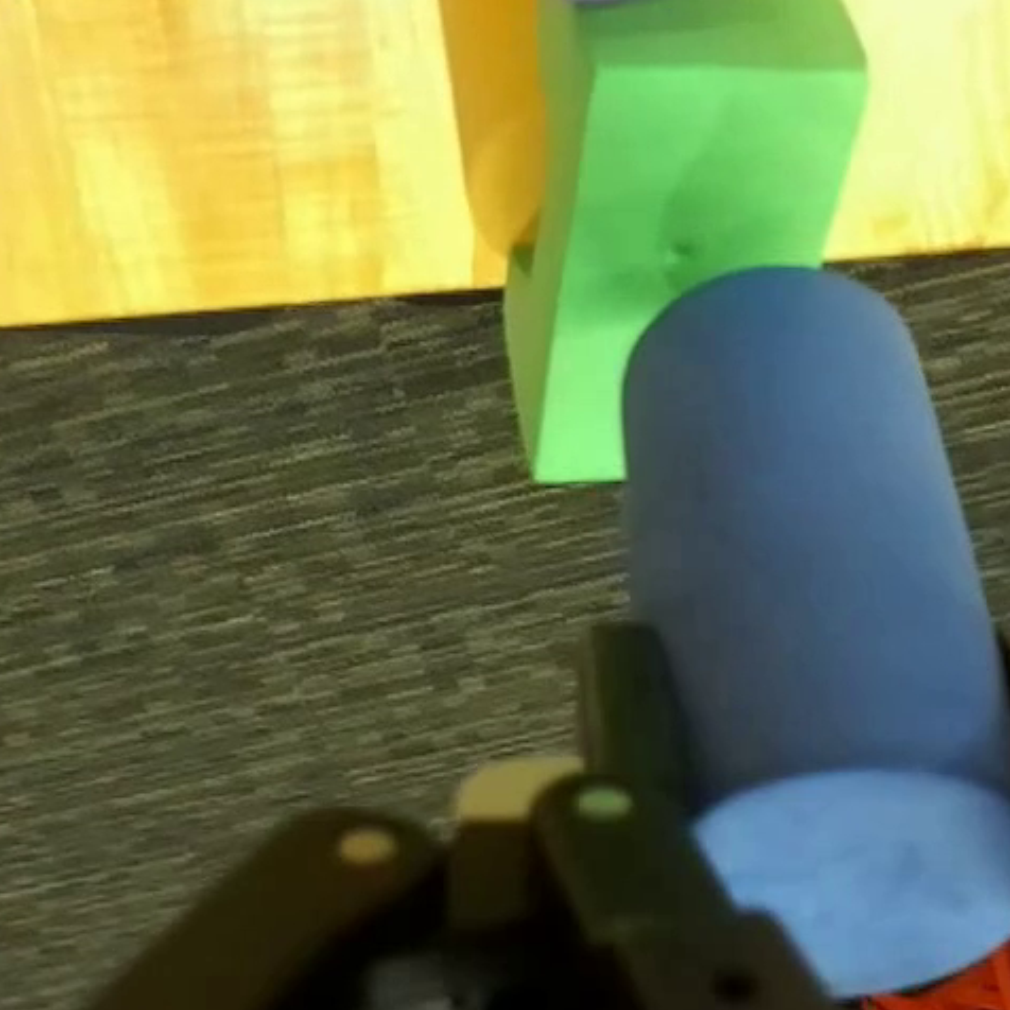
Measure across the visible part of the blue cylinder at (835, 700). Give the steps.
Real size ≈ 8.9 cm
Endpoints: (723, 279), (912, 987)
Size in pixels = sqrt((912 - 723)^2 + (987 - 279)^2) = 733 px
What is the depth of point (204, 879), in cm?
306.5
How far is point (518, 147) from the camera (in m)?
0.237
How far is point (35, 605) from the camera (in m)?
2.338
